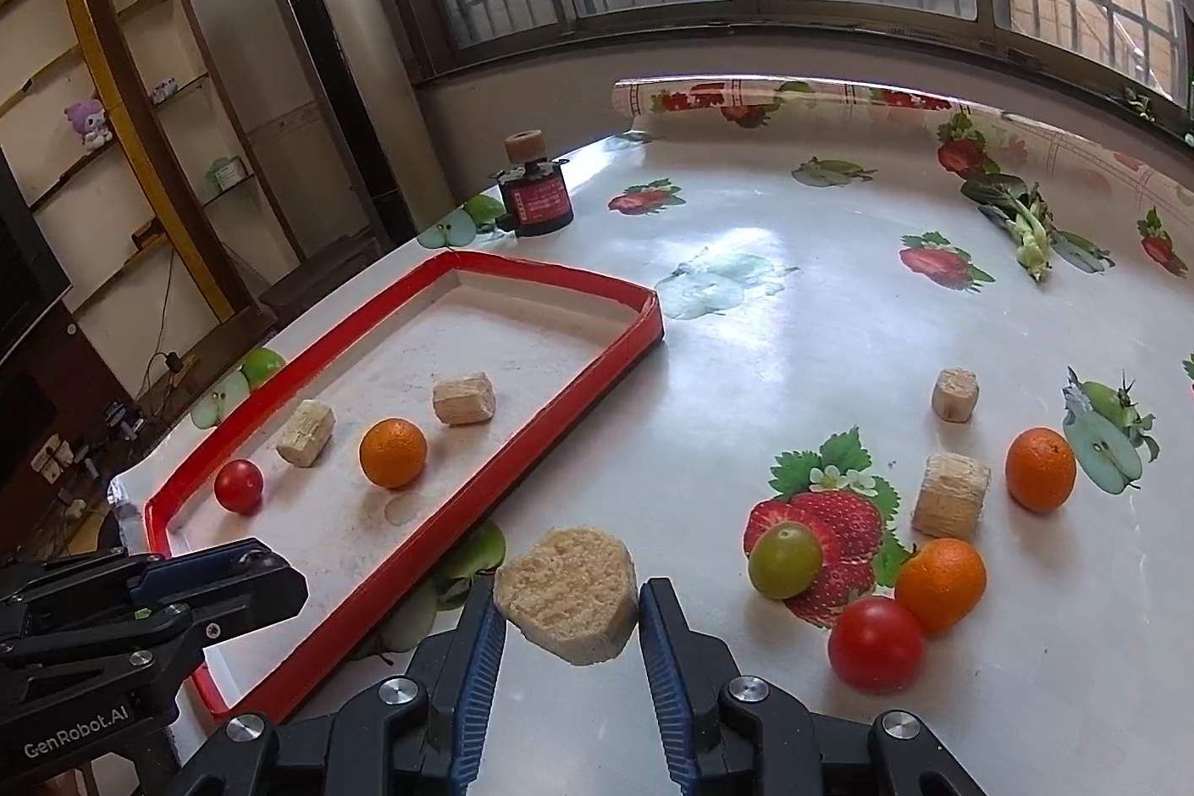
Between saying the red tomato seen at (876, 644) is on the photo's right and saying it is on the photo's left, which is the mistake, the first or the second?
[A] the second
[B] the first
[A]
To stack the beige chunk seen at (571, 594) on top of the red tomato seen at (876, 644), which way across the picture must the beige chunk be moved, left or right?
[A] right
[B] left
[A]
